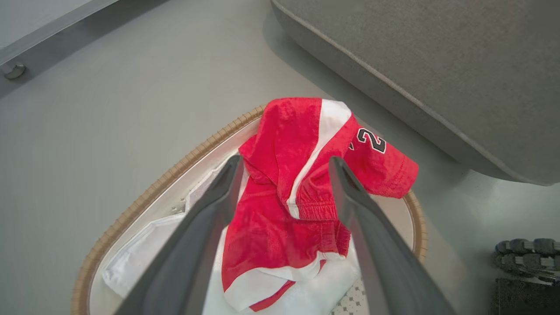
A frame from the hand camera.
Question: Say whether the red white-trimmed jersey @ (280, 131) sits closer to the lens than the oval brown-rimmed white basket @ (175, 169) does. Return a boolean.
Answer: False

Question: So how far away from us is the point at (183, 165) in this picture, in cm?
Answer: 20.5 centimetres.

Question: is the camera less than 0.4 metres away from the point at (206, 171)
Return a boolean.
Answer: True

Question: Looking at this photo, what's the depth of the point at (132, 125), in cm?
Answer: 36.6 centimetres.

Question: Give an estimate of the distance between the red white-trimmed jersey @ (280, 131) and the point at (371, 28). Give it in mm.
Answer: 187 millimetres.

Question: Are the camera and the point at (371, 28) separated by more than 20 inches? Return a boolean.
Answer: False

